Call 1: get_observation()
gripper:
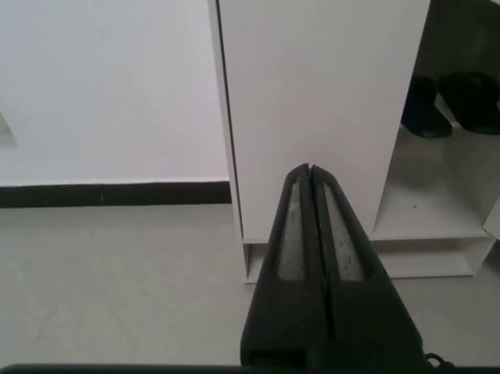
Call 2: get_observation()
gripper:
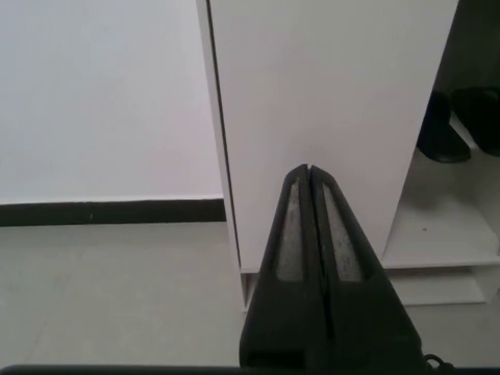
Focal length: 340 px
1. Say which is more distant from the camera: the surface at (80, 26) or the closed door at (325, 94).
Depth comparison of the surface at (80, 26) and the closed door at (325, 94): the farther is the surface at (80, 26).
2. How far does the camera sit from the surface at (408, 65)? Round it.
Seen from the camera, the surface at (408, 65) lies at a depth of 34 centimetres.
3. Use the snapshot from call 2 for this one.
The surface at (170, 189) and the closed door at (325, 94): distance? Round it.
The surface at (170, 189) and the closed door at (325, 94) are 51 centimetres apart.
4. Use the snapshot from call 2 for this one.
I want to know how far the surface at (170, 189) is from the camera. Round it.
The range from the camera to the surface at (170, 189) is 79 centimetres.
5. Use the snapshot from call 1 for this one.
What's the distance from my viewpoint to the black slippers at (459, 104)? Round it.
Seen from the camera, the black slippers at (459, 104) lie at a depth of 55 centimetres.
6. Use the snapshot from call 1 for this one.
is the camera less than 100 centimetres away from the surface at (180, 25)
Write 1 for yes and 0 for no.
1
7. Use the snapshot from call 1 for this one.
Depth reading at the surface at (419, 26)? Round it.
The camera depth at the surface at (419, 26) is 37 centimetres.
